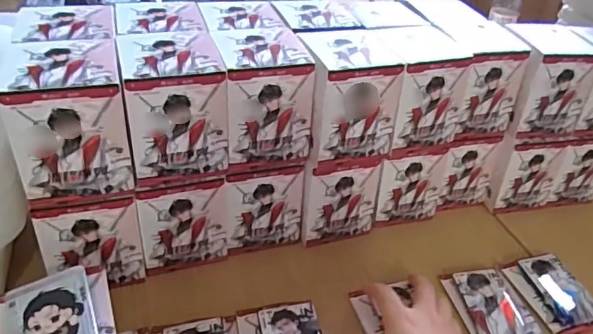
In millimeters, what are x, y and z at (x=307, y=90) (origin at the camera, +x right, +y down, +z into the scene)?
(10, -71, 472)

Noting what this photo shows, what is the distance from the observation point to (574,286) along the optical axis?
0.513 m

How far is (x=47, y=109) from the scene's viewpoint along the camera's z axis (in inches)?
15.61

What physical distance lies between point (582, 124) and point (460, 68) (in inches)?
8.32

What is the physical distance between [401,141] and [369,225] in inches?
4.57

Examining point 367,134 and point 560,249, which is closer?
point 367,134

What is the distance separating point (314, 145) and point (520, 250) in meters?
0.293

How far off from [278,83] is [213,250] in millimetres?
197

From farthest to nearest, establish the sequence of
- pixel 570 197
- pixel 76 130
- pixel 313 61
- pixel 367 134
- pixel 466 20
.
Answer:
1. pixel 570 197
2. pixel 466 20
3. pixel 367 134
4. pixel 313 61
5. pixel 76 130

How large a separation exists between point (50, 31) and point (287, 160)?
0.240 meters

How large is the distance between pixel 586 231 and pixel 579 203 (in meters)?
0.040

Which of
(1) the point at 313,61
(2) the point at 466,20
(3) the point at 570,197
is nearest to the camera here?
(1) the point at 313,61

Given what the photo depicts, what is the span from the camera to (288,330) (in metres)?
0.462

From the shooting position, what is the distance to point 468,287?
0.512 m

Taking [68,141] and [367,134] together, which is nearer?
[68,141]

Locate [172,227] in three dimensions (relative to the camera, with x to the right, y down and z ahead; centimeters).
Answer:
(-11.8, 5.8, 50.9)

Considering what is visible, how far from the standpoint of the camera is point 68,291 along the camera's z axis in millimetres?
389

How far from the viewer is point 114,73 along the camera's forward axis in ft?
1.337

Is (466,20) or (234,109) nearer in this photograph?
(234,109)

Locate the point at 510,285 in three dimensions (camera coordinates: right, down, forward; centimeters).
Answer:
(22.9, 12.7, 52.8)

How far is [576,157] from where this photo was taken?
61.1 cm

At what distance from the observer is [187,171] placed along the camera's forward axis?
47.9 cm

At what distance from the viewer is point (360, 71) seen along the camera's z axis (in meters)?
0.456
